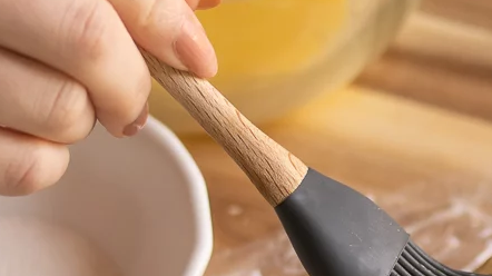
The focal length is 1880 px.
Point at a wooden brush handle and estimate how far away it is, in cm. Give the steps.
Location: (233, 132)
Endpoints: (143, 51), (295, 189)
Span in pixels = √((295 - 143)² + (189 - 51)²) = 205 px
True span ≈ 4.9 cm
Depth = focal length · true span / span in pixels = 1880 · 4.9 / 205 = 44.9 cm
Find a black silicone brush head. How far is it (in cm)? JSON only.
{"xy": [387, 275], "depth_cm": 45.9}
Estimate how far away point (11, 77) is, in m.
0.429
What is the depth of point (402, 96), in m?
0.614
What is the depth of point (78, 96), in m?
0.433
